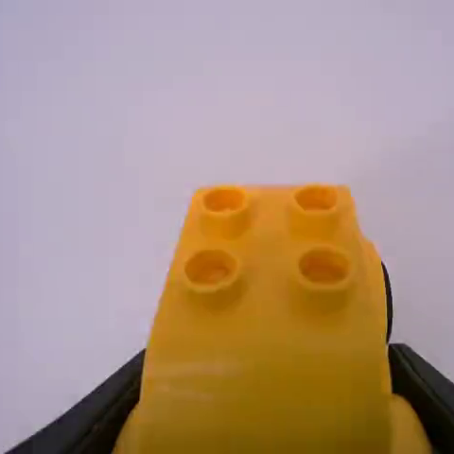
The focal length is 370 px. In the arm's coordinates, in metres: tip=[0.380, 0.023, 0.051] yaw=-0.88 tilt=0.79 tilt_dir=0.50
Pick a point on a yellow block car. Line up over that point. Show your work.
Yellow block car: at (267, 323)
Spot straight below the gripper: (279, 367)
Gap right in the image ~ -0.009 m
Gap up in the image ~ 0.008 m
Image right, in the arm's axes = (cos(yaw), sin(yaw)) = (cos(-0.88), sin(-0.88)) = (0.637, -0.771)
Image up, in the arm's axes = (-sin(yaw), cos(yaw)) = (0.771, 0.637)
Move = gap right * image right + gap up * image up = -0.009 * (0.637, -0.771) + 0.008 * (0.771, 0.637) = (0.000, 0.012) m
Target = tip + move = (0.380, 0.023) + (0.000, 0.012) = (0.380, 0.035) m
Length of the move = sqrt(0.000**2 + 0.012**2) = 0.012 m
Already lined up (within 0.02 m)? 0.012 < 0.02, so yes
